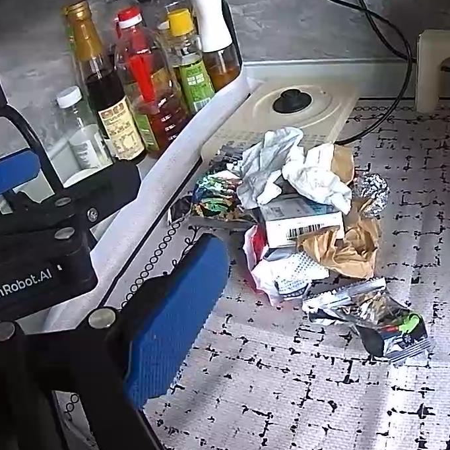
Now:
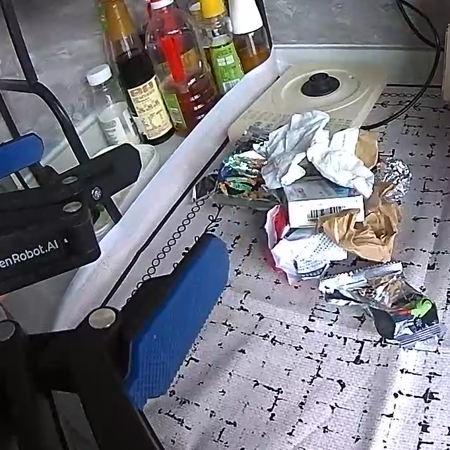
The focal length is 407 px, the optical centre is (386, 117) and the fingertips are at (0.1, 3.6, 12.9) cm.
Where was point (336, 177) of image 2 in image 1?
[313, 194]
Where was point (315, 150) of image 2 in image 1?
[291, 167]
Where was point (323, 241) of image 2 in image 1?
[304, 260]
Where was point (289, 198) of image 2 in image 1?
[267, 217]
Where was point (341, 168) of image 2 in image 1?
[318, 185]
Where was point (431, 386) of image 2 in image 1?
[424, 401]
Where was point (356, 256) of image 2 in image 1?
[338, 274]
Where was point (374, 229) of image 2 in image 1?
[355, 245]
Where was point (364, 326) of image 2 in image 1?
[351, 345]
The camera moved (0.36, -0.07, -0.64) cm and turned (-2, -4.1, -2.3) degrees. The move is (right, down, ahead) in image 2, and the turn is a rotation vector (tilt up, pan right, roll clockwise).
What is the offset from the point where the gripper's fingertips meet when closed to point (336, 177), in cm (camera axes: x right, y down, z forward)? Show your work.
Same point in image 1: (313, 194)
Lens distortion: small
Without the rotation = (313, 194) rotated by (2, 4.1, 2.3) degrees = (340, 176)
Parallax in x = 340 - 336 = 4 px, too small to triangulate
Depth: about 36.1 cm
Right of the camera = (x - centre x) * depth / focal length = (336 - 386) * 36.1 / 407 = -4.4 cm
Down from the camera = (y - centre y) * depth / focal length = (177 - 117) * 36.1 / 407 = 5.3 cm
From the fingertips = (right, down, depth) - fingertips = (-4.4, 5.3, 36.1) - (0.1, 3.6, 12.9) = (-4.5, 1.7, 23.2) cm
Between the fingers? no
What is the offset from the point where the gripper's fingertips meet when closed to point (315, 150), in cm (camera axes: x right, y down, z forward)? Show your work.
Same point in image 1: (291, 167)
Lens distortion: small
Without the rotation = (291, 167) rotated by (2, 4.1, 2.3) degrees = (320, 149)
Parallax in x = 320 - 315 = 5 px, too small to triangulate
Depth: about 37.3 cm
Right of the camera = (x - centre x) * depth / focal length = (315 - 386) * 37.3 / 407 = -6.5 cm
Down from the camera = (y - centre y) * depth / focal length = (150 - 117) * 37.3 / 407 = 3.0 cm
From the fingertips = (right, down, depth) - fingertips = (-6.5, 3.0, 37.3) - (0.1, 3.6, 12.9) = (-6.6, -0.6, 24.4) cm
Between the fingers? no
